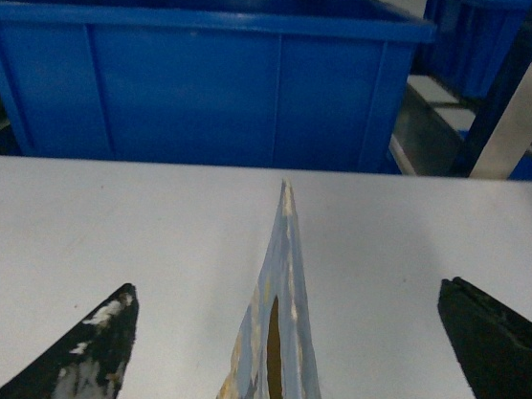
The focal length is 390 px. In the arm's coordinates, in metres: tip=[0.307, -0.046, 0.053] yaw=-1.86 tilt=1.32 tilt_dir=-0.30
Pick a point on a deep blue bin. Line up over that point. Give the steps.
Deep blue bin: at (278, 75)
Going straight down, the gripper lands at: (290, 315)
Offset right in the image: about 0.016 m (measured parallel to the ground, though from here the point appears left of the landing spot)
Offset up in the image: about 0.305 m
Image right, in the arm's axes = (cos(yaw), sin(yaw)) = (cos(-1.86), sin(-1.86)) = (-0.285, -0.958)
Image up, in the arm's axes = (-sin(yaw), cos(yaw)) = (0.958, -0.285)
Move = offset right * image right + offset up * image up = 0.016 * (-0.285, -0.958) + 0.305 * (0.958, -0.285) = (0.288, -0.102) m
Goal = tip + move = (0.307, -0.046) + (0.288, -0.102) = (0.595, -0.148) m
Length of the move = sqrt(0.288^2 + (-0.102)^2) = 0.306 m
Lined up before the move (within 0.02 m)? 0.306 >= 0.02, so no
